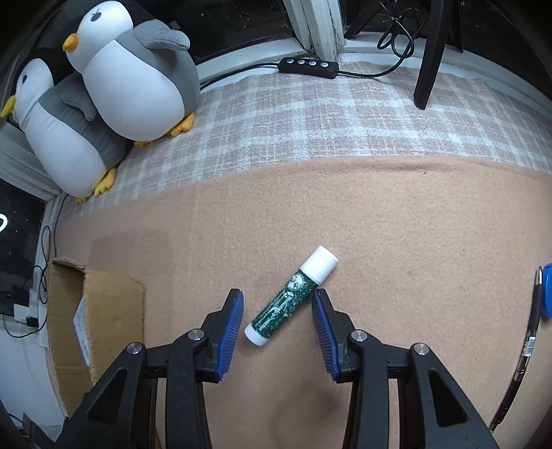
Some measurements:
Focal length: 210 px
<question>depth of the surface at x=309, y=351
Reply in plain English.</question>
<answer>Its depth is about 12.1 centimeters.</answer>
<question>Please compute the straight-line distance between the surface at x=214, y=269 and the surface at x=309, y=351. Reply in plain English.</question>
<answer>It's about 8.9 centimeters.</answer>
<question>Who's closer to the camera, the surface at x=318, y=366 or the surface at x=214, y=269? Reply in plain English.</question>
<answer>The closer one is the surface at x=318, y=366.</answer>
